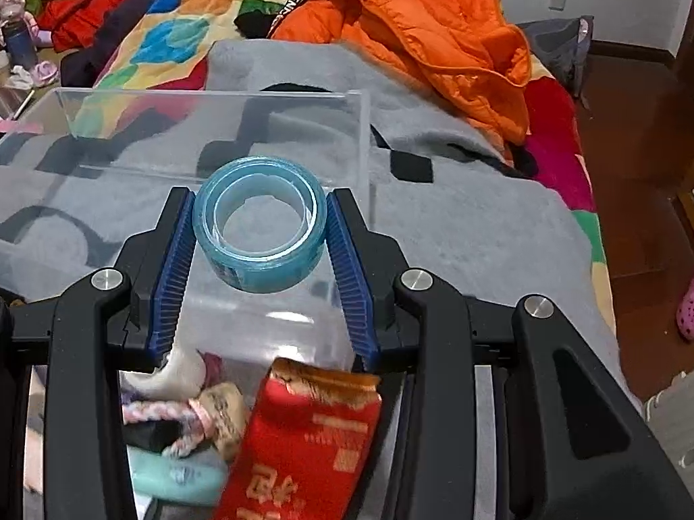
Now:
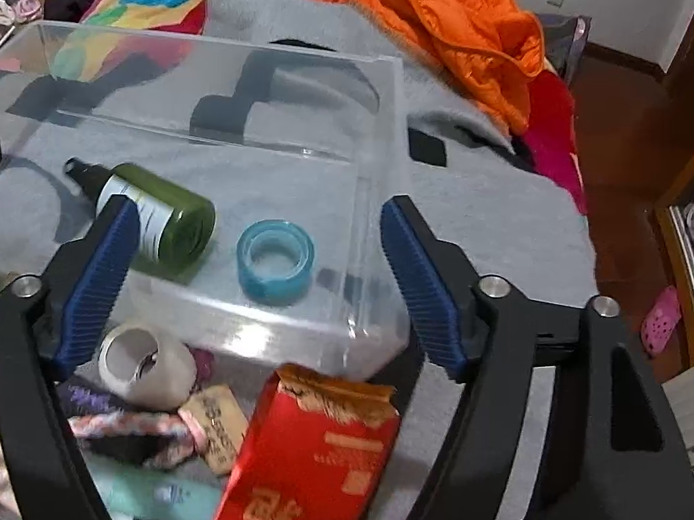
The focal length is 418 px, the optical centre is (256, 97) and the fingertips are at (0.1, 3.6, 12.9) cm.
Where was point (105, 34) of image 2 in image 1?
[118, 95]
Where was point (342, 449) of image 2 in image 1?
[330, 430]
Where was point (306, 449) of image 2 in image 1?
[298, 430]
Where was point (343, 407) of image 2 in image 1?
[329, 392]
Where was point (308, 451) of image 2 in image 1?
[300, 432]
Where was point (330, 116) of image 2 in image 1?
[320, 148]
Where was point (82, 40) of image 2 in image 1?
[97, 102]
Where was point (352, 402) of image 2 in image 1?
[338, 389]
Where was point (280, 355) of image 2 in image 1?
[276, 354]
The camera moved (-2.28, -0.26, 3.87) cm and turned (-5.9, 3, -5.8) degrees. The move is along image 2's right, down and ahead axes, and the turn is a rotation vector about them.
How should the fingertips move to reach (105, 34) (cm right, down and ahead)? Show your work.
Same point in image 1: (118, 95)
Lens distortion: too large to triangulate
Depth ≈ 26.9 cm
Right of the camera ≈ -10.2 cm
Down from the camera ≈ -4.4 cm
Offset = (right, down, depth) − fingertips = (-10.2, -4.4, 26.9) − (0.1, 3.6, 12.9) = (-10.3, -8.0, 14.0) cm
Between the fingers? no
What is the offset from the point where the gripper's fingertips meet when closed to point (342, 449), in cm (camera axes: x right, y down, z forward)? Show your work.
Same point in image 1: (330, 430)
Lens distortion: too large to triangulate
Depth ≈ 11.5 cm
Right of the camera ≈ 3.3 cm
Down from the camera ≈ 13.5 cm
Offset = (right, down, depth) − fingertips = (3.3, 13.5, 11.5) − (0.1, 3.6, 12.9) = (3.2, 9.9, -1.4) cm
Between the fingers? no
